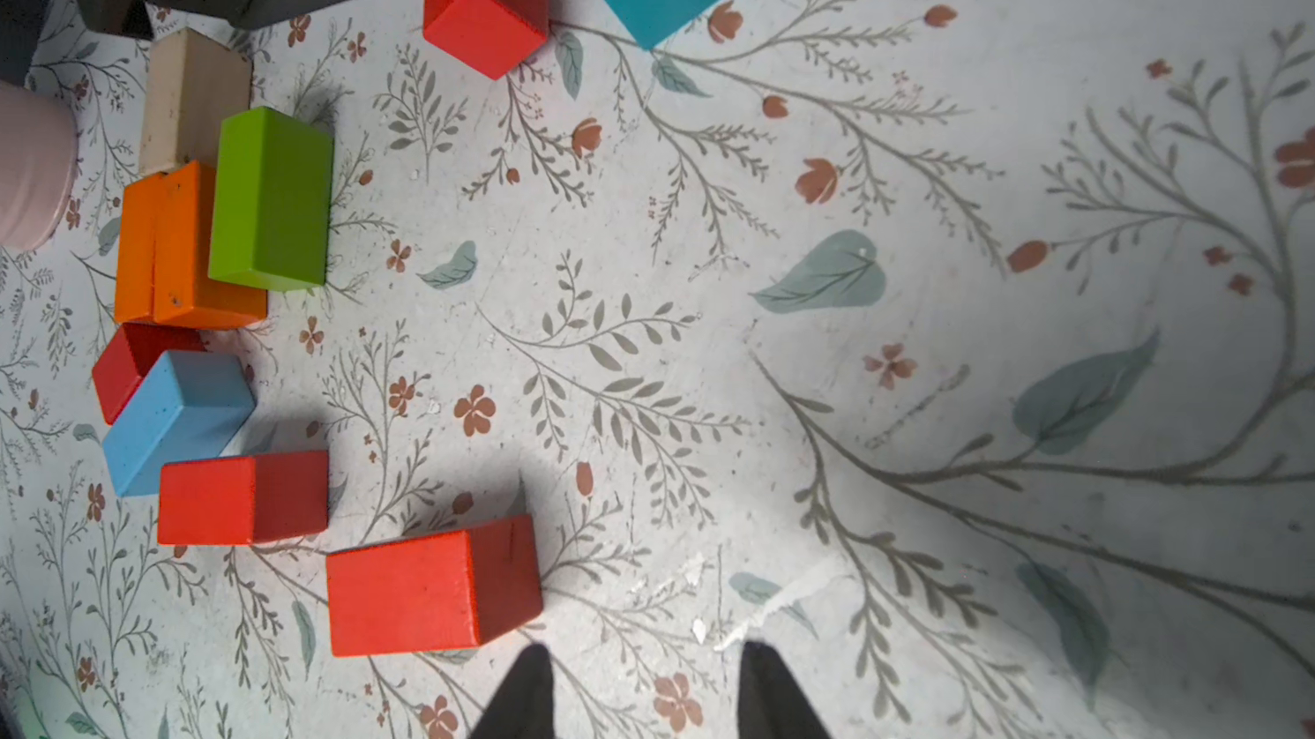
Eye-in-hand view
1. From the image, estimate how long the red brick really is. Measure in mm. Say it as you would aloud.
sixty-five millimetres
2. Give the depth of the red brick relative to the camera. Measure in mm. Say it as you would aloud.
one hundred sixty-six millimetres
